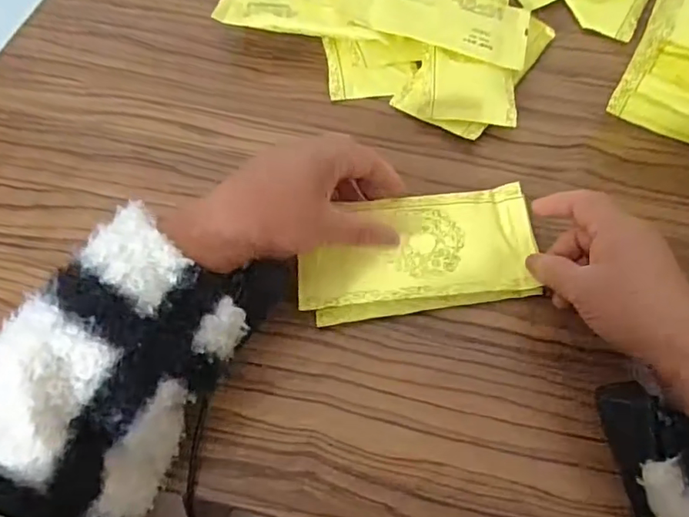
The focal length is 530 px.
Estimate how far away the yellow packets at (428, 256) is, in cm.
38.9
